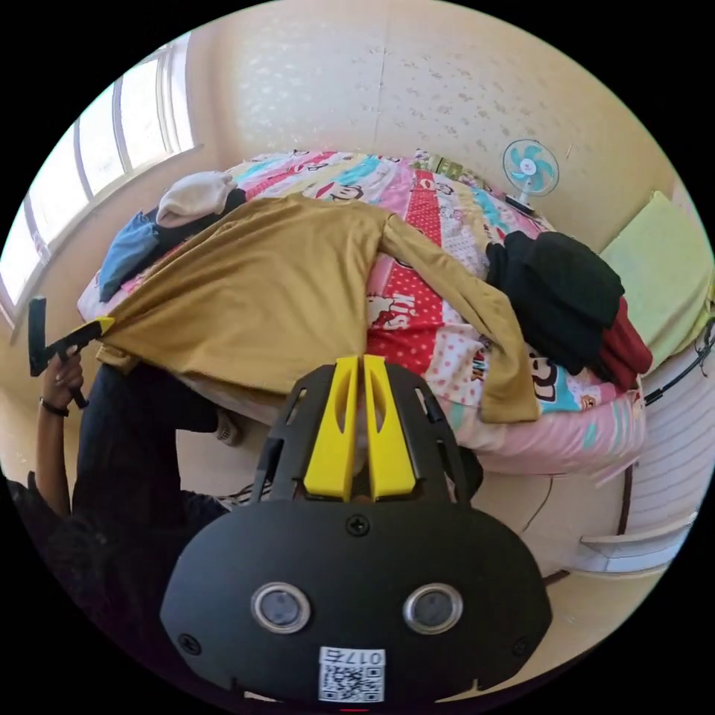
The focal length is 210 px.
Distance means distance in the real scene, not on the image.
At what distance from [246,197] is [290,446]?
100.2cm

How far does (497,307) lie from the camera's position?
0.314 meters

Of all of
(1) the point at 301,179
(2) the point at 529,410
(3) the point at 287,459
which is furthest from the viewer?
(1) the point at 301,179

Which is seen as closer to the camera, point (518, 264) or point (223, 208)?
point (518, 264)

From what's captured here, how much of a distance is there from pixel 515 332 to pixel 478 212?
2.628 feet

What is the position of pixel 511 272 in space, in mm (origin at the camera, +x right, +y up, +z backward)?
(322, 193, -340)

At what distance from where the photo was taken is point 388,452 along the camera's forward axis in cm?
6.9

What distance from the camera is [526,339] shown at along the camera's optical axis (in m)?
0.348

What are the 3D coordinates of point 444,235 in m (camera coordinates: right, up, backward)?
(0.260, 0.385, -0.523)

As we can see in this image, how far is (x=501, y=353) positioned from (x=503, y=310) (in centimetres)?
8.0

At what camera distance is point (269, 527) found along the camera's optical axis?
0.138 feet

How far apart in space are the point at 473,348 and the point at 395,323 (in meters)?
0.136

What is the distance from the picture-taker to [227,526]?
4.0 cm

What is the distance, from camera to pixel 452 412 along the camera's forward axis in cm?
28.5

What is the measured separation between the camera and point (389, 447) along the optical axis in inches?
2.79

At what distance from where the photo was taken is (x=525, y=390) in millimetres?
276

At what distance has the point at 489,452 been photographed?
0.293 metres

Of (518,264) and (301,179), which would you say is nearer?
(518,264)

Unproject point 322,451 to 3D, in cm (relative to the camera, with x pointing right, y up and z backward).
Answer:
(-1.2, -3.0, -6.9)

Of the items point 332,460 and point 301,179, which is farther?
point 301,179

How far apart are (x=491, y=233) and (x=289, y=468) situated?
3.015ft

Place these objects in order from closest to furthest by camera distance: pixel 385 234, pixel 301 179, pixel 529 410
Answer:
pixel 529 410 < pixel 385 234 < pixel 301 179

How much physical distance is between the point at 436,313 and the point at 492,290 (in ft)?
0.413
